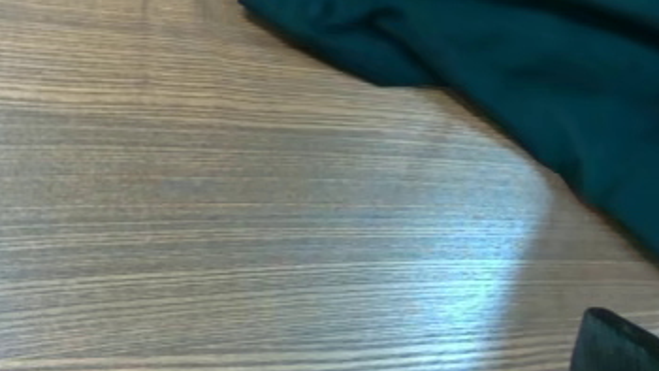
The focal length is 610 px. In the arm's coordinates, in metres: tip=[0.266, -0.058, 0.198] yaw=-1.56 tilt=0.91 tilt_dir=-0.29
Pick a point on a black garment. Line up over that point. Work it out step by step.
Black garment: at (584, 46)
Going straight down, the gripper lands at: (112, 363)
Offset right in the image ≈ 0.319 m
Offset up in the image ≈ 0.230 m
Image right, in the arm's axes = (cos(yaw), sin(yaw)) = (cos(-1.56), sin(-1.56)) = (0.011, -1.000)
Image up, in the arm's axes = (-sin(yaw), cos(yaw)) = (1.000, 0.011)
Move = offset right × image right + offset up × image up = 0.319 × (0.011, -1.000) + 0.230 × (1.000, 0.011) = (0.234, -0.316) m
Goal = tip + move = (0.266, -0.058) + (0.234, -0.316) = (0.500, -0.374) m
Distance to move = √(0.234² + (-0.316)²) = 0.393 m
Lined up to begin with (within 0.02 m)? 0.393 ≥ 0.02, so no
